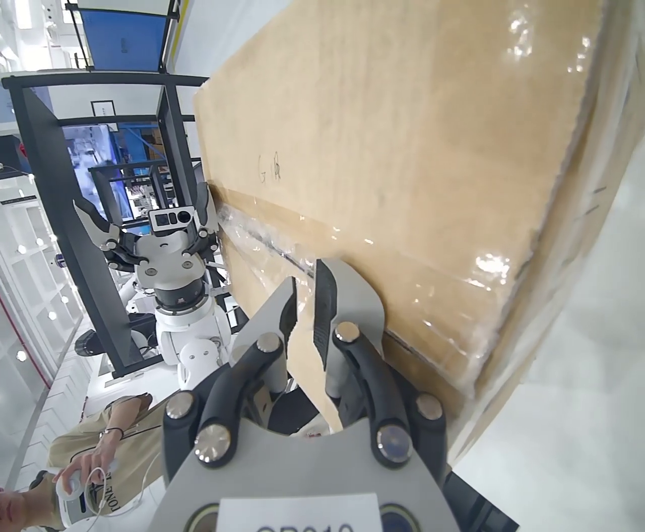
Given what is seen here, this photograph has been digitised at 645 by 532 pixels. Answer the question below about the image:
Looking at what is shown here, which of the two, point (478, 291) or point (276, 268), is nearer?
point (478, 291)

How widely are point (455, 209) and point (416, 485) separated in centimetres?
6.7

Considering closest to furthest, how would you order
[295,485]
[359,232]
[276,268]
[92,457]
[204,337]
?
[295,485] → [359,232] → [276,268] → [204,337] → [92,457]

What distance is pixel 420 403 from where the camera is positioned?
0.066 metres

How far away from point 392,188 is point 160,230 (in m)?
0.352

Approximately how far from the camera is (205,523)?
1.71 inches

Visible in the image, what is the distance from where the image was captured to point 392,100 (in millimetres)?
74

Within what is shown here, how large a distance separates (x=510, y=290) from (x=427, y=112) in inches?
2.13

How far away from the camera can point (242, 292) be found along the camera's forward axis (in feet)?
0.966

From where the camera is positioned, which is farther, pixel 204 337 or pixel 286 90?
pixel 204 337

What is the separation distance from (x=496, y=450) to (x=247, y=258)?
32.8 centimetres

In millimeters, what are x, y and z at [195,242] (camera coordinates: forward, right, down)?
(283, -144, -23)

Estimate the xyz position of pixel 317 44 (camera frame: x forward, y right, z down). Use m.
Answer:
(0.089, 0.000, -0.083)

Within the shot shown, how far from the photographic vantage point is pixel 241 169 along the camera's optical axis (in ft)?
0.623

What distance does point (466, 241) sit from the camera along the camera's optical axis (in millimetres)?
68

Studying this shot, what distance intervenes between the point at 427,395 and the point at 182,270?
295 millimetres

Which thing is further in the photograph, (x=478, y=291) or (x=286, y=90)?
(x=286, y=90)

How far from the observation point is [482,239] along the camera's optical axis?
0.065m

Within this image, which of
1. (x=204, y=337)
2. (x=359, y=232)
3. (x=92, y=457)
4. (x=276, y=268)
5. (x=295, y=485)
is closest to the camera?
(x=295, y=485)

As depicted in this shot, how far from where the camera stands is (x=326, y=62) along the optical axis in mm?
89

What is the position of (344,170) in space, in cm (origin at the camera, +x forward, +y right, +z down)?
(9.9, 1.1, -3.7)

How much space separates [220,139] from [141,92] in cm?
365.3

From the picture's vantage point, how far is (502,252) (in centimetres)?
6.1
